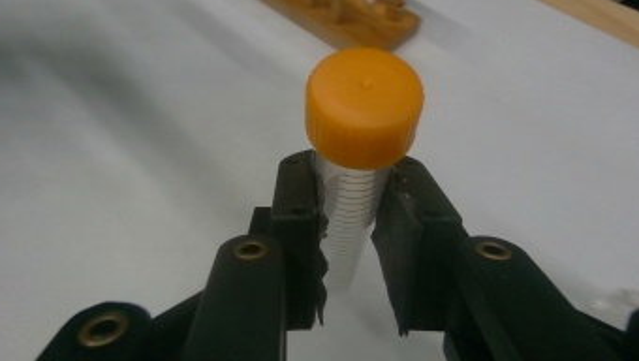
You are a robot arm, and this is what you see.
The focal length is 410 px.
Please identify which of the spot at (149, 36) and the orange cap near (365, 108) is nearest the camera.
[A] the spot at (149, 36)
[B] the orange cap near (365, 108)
B

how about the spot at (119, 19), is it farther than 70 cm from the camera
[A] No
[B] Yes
A

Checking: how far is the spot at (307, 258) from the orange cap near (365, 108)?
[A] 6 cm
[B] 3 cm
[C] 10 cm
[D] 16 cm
B

